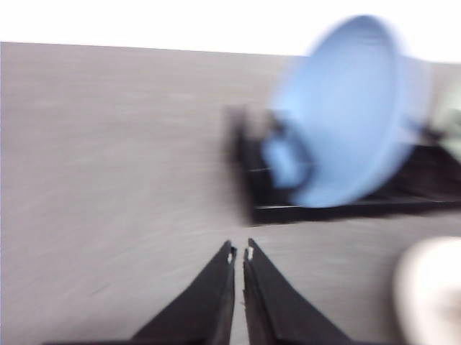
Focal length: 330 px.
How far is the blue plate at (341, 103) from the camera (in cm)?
33.4
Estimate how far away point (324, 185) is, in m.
0.34
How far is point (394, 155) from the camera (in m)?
0.26
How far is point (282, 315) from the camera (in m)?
0.08
